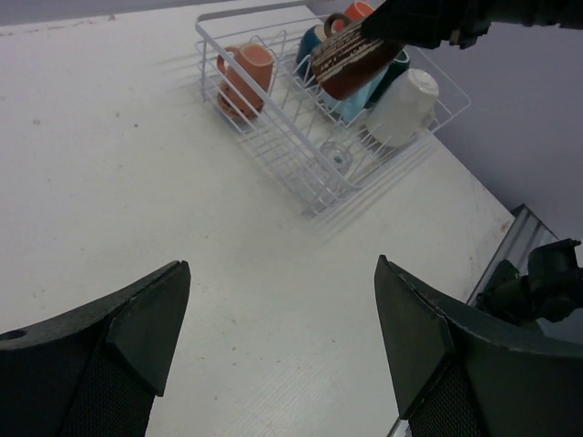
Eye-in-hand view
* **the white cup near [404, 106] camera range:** 0.562 meters
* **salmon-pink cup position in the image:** [257, 68]
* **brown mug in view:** Y
